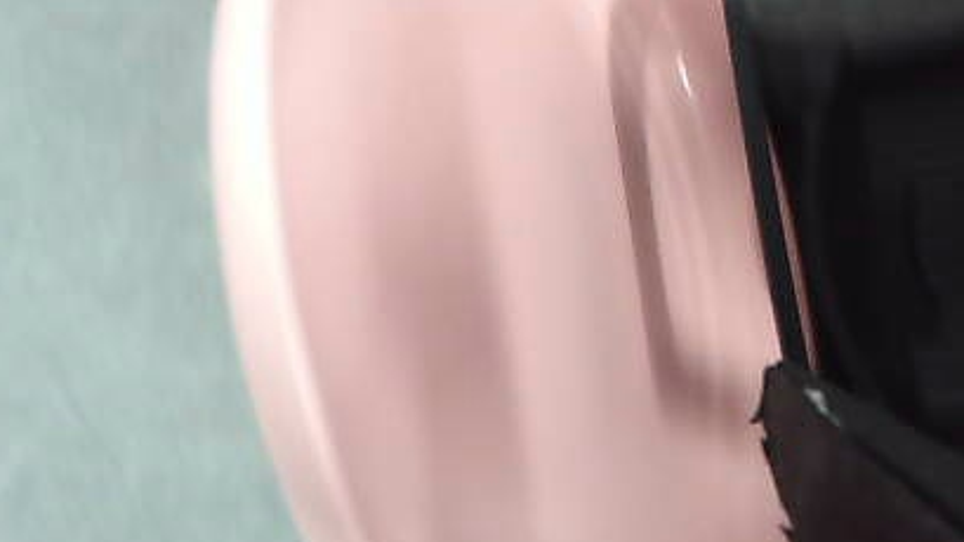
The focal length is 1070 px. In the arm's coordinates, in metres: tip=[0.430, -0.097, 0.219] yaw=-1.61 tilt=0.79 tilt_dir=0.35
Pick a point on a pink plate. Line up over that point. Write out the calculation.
Pink plate: at (493, 260)
Where the gripper would land: (553, 462)
Error right in the image ≈ -0.008 m
Error up in the image ≈ 0.039 m
Image right, in the arm's axes = (cos(yaw), sin(yaw)) = (cos(-1.61), sin(-1.61)) = (-0.039, -0.999)
Image up, in the arm's axes = (-sin(yaw), cos(yaw)) = (0.999, -0.039)
Move = error right · image right + error up · image up = -0.008 · (-0.039, -0.999) + 0.039 · (0.999, -0.039) = (0.039, 0.006) m
Goal = tip + move = (0.430, -0.097) + (0.039, 0.006) = (0.469, -0.091) m
Distance to move = √(0.039² + 0.006²) = 0.039 m
Lined up before the move (within 0.02 m)? 0.039 ≥ 0.02, so no
